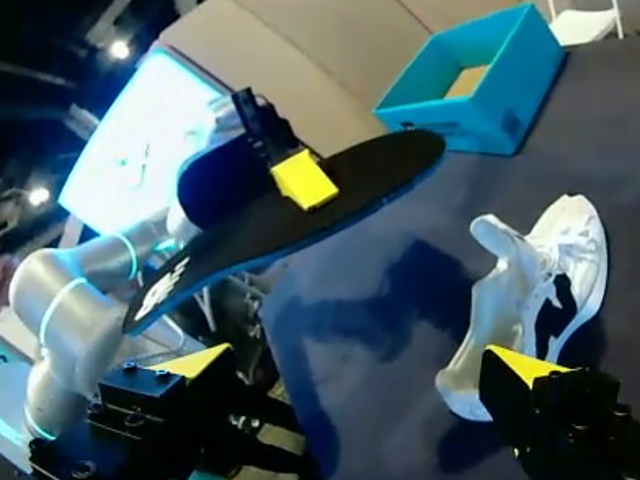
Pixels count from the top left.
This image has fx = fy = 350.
The spot at pixel (497,134) — depth? No need to be exact. Tell me briefly.
=> 0.50 metres.
The insole @ (304,219) vs the spot at pixel (552,226): is the first one farther from the camera? Yes or no?
=> No
What's the camera depth reading for the shoe @ (531,296)? No need to be exact. Answer in a sentence.
=> The shoe @ (531,296) sits about 0.27 metres away.
